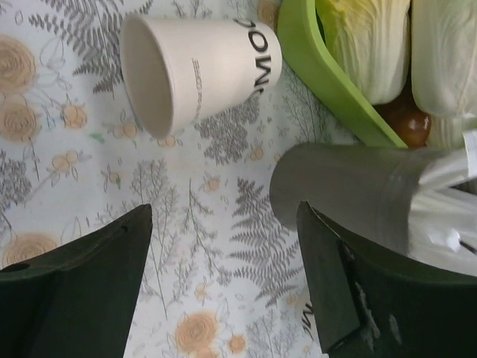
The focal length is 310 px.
Q1. Straight-line distance, gripper fingertips to the paper cup at pixel 189,69?
A1. Something like 0.10 m.

Q2. How close are the fingertips to the green bowl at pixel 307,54, distance-wise?
A2. 0.18 m away.

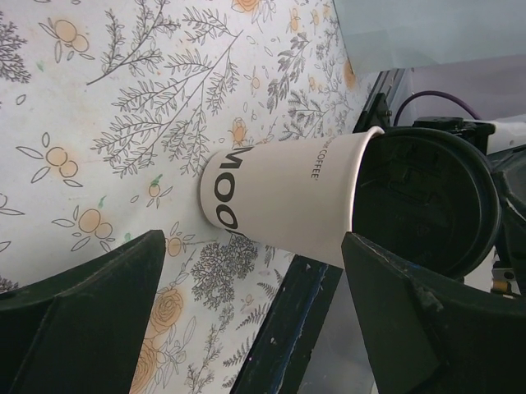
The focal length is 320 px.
Q3. Straight-line distance, gripper fingertips to the black lid?
A3. Something like 0.09 m.

Q4. How close are the fingertips to the cream-white paper cup, distance-wise?
A4. 0.03 m away.

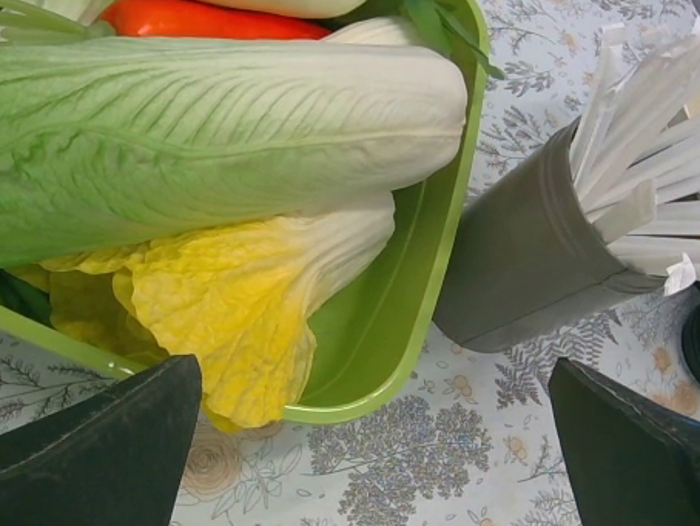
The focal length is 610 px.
Q5. Straight-line distance, gripper fingertips to the green tray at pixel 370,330?
A5. Something like 0.22 m.

